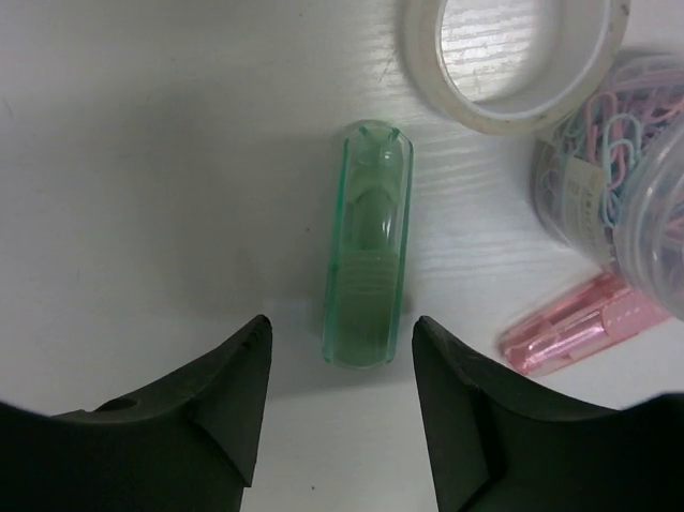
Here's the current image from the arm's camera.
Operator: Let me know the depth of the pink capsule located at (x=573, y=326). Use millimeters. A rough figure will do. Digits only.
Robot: 163
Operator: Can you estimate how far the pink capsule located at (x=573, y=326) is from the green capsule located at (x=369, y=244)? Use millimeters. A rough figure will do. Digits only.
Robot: 90
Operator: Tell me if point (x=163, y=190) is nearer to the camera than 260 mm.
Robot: Yes.
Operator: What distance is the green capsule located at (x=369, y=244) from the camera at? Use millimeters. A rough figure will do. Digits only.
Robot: 140
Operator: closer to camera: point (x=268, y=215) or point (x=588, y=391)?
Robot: point (x=268, y=215)
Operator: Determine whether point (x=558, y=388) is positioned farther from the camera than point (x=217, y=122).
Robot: Yes.
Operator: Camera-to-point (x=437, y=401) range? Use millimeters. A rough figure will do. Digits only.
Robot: 108
